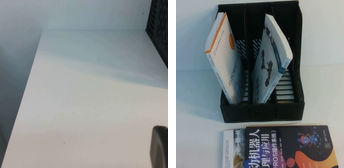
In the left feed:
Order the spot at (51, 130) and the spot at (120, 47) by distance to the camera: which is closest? spot at (51, 130)
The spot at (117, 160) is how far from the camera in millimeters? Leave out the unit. 272
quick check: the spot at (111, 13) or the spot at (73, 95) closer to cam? spot at (73, 95)
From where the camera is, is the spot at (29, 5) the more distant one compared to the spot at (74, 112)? Yes
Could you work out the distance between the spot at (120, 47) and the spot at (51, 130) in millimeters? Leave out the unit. 300
